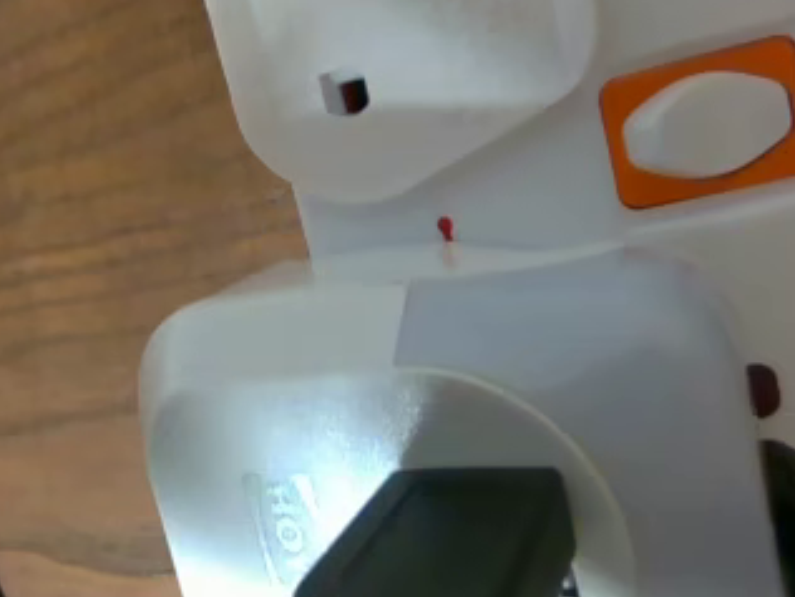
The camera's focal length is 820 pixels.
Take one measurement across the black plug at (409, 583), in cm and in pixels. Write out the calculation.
Physical size ≈ 1.9 cm
Edges: (303, 583), (559, 583)
Apparent size = 559 - 303 = 256 px
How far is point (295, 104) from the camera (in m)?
0.11
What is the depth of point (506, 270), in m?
0.08
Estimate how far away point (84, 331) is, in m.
0.17
